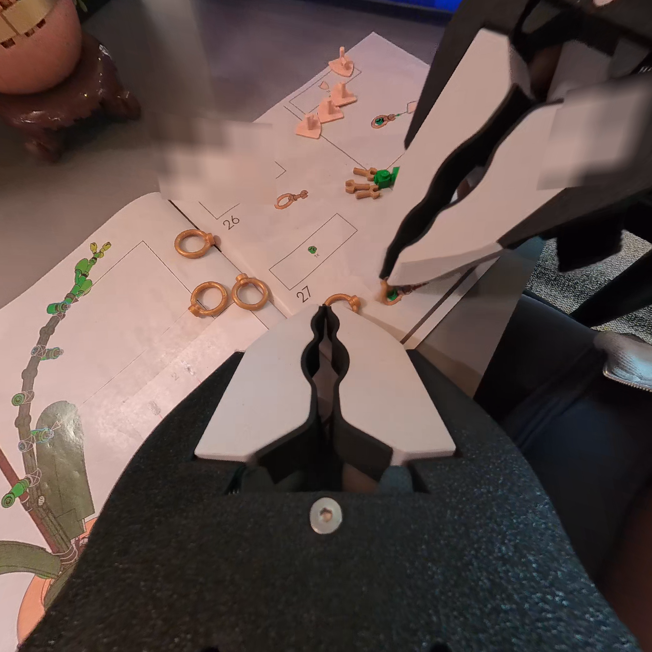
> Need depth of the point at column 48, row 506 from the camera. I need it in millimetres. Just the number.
125
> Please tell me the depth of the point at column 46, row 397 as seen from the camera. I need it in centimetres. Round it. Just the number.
14
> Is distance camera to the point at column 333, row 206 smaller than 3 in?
no
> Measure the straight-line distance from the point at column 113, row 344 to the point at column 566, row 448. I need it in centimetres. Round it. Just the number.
29
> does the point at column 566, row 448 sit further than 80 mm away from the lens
yes
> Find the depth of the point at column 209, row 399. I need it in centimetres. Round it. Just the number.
8
